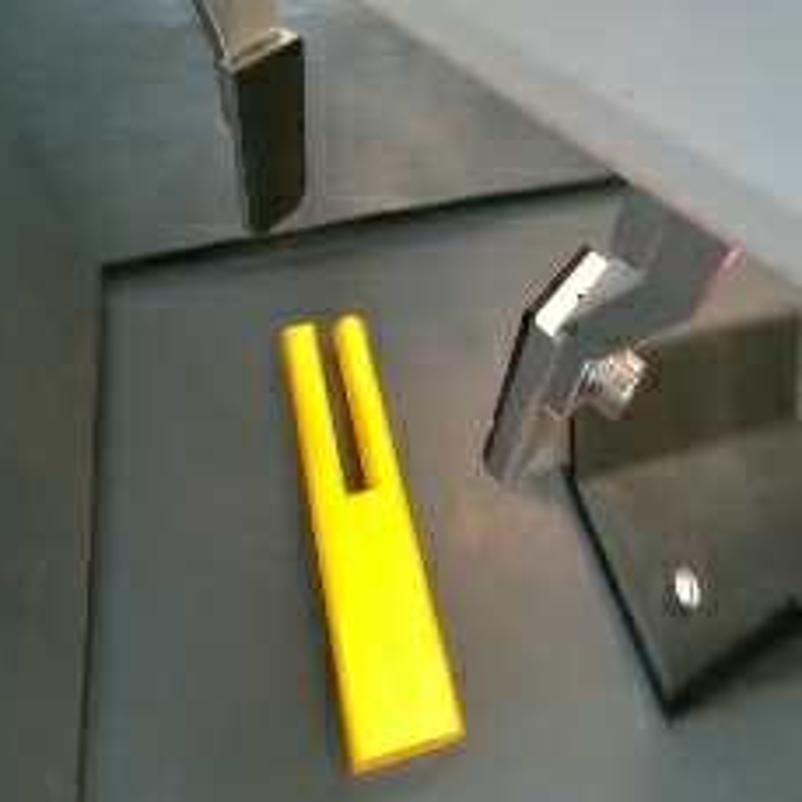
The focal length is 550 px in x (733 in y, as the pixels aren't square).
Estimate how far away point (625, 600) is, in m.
0.216
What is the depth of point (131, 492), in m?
0.239
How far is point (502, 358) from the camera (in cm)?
28.1
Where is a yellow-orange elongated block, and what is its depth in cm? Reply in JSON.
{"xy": [393, 670], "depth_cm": 19.3}
